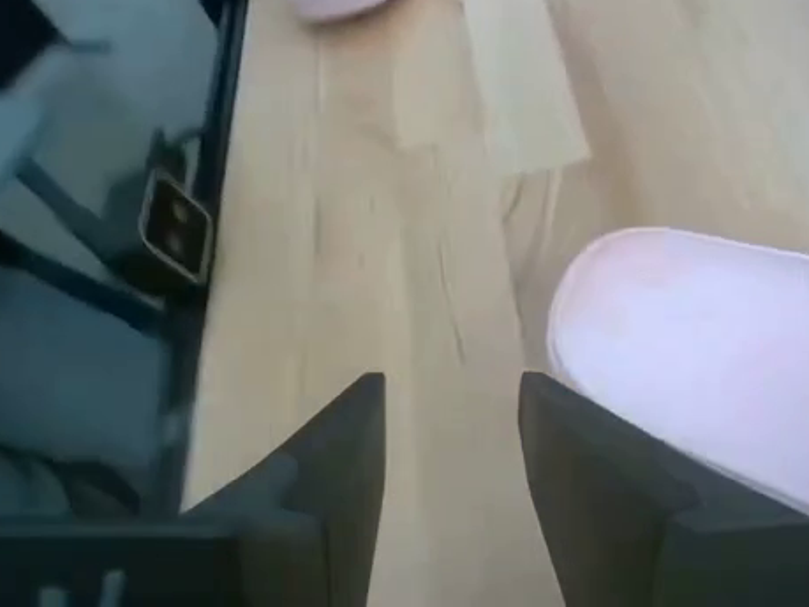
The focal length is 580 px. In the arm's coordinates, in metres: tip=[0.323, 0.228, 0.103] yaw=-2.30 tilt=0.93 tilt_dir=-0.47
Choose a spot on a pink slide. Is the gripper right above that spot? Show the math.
Pink slide: at (728, 360)
Where the gripper would land: (544, 500)
Error right in the image ≈ 0.071 m
Error up in the image ≈ 0.043 m
Image right, in the arm's axes = (cos(yaw), sin(yaw)) = (cos(-2.30), sin(-2.30)) = (-0.666, -0.746)
Image up, in the arm's axes = (-sin(yaw), cos(yaw)) = (0.746, -0.666)
Move = error right × image right + error up × image up = 0.071 × (-0.666, -0.746) + 0.043 × (0.746, -0.666) = (-0.015, -0.082) m
Goal = tip + move = (0.323, 0.228) + (-0.015, -0.082) = (0.308, 0.146) m
Length of the move = √((-0.015)² + (-0.082)²) = 0.083 m
Lined up (within 0.02 m)? 0.083 ≥ 0.02, so no
